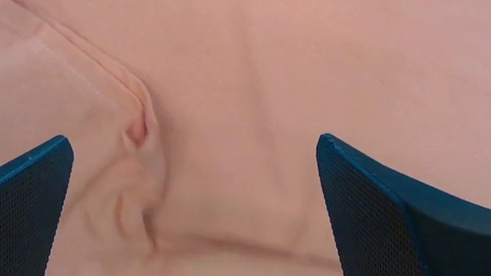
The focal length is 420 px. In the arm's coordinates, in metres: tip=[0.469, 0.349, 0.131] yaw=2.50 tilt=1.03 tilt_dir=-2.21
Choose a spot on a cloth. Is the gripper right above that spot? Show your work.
Cloth: at (190, 1)
Spot straight below the gripper: (197, 151)
Offset right in the image: about -0.004 m
Offset up in the image: about 0.096 m
Image right, in the arm's axes = (cos(yaw), sin(yaw)) = (cos(2.50), sin(2.50)) = (-0.801, 0.598)
Image up, in the arm's axes = (-sin(yaw), cos(yaw)) = (-0.598, -0.801)
Move = offset right * image right + offset up * image up = -0.004 * (-0.801, 0.598) + 0.096 * (-0.598, -0.801) = (-0.054, -0.079) m
Target = tip + move = (0.469, 0.349) + (-0.054, -0.079) = (0.415, 0.270) m
Distance to move = sqrt((-0.054)^2 + (-0.079)^2) = 0.096 m
Lined up (within 0.02 m)? 0.096 >= 0.02, so no
